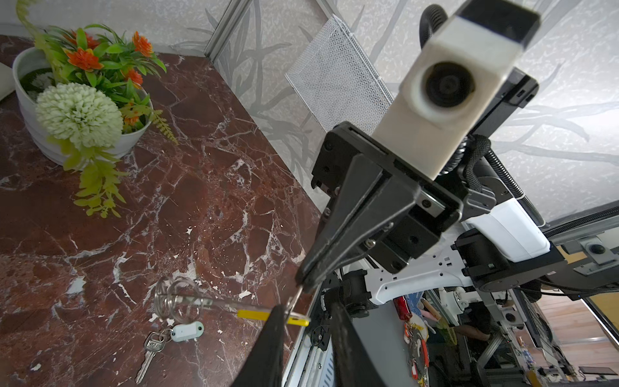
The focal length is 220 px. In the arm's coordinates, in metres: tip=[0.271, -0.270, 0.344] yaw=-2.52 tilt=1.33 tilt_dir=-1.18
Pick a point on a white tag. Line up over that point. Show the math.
White tag: at (185, 331)
Where the gripper would land: (117, 386)
Offset right in the picture ~ 0.056 m
Offset up in the picture ~ 0.063 m
Picture right, in the arm's axes = (cos(yaw), sin(yaw)) = (cos(-2.52), sin(-2.52)) = (-0.813, -0.582)
Picture up, in the arm's axes = (-sin(yaw), cos(yaw)) = (0.582, -0.813)
Move = offset right * picture right + offset up * picture up = 0.056 * (-0.813, -0.582) + 0.063 * (0.582, -0.813) = (-0.009, -0.084) m
Target = tip + move = (0.271, -0.270) + (-0.009, -0.084) = (0.262, -0.354) m
Distance to move = sqrt((-0.009)**2 + (-0.084)**2) = 0.084 m
Lined up to begin with (within 0.02 m)? 0.084 >= 0.02, so no
